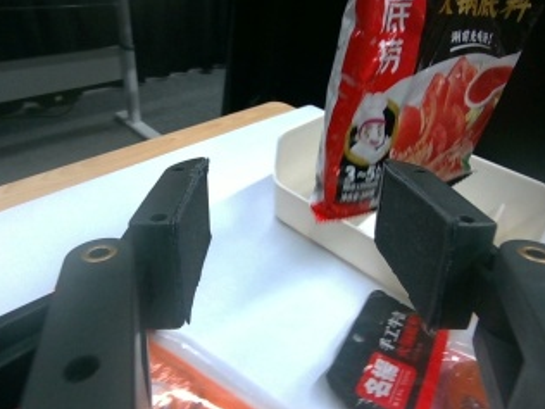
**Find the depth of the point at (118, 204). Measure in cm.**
That's 39.0 cm.

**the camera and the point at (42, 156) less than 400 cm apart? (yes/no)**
yes

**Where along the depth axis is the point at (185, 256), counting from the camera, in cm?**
Maybe 8.2 cm.

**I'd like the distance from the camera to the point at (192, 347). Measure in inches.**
Maybe 10.7 in.

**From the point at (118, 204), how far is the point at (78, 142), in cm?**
Close to 154.6 cm.

